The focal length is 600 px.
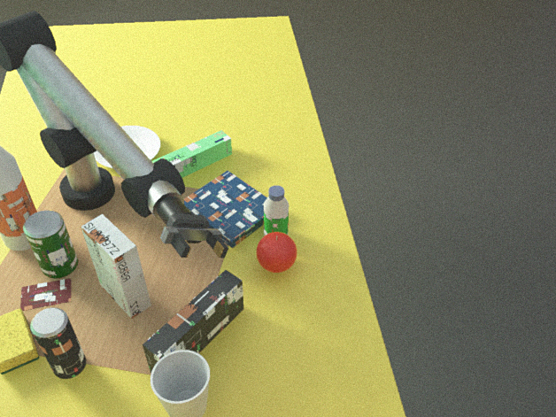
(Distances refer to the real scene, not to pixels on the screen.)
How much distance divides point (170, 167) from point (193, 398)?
1.483 ft

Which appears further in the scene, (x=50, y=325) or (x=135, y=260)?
(x=135, y=260)

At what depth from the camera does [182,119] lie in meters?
1.48

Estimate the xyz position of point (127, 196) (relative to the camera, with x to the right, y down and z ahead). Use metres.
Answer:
(-0.283, -0.022, 1.160)

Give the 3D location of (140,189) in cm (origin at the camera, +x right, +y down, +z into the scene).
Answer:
(-24.9, -3.5, 111.1)

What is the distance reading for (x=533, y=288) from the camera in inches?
86.70

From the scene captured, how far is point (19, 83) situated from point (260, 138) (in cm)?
64.7

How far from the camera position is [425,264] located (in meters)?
2.28

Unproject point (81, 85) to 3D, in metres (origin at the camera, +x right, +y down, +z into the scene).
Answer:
(-0.355, -0.223, 1.118)

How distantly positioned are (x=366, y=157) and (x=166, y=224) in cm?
177.6

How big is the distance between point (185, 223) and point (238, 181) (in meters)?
0.28

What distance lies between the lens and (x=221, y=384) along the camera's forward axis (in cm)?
99.6

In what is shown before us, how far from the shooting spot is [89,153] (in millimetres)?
1197

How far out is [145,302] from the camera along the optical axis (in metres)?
1.08

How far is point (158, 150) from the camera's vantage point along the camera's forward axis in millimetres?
1368

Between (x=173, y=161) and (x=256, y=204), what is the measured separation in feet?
0.68

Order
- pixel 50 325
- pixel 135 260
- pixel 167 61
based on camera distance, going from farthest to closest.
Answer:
1. pixel 167 61
2. pixel 135 260
3. pixel 50 325

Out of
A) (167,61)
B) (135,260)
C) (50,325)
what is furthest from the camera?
(167,61)

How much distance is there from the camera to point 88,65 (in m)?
1.63

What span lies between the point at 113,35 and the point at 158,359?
1111 millimetres

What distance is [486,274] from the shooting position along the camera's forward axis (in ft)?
7.37
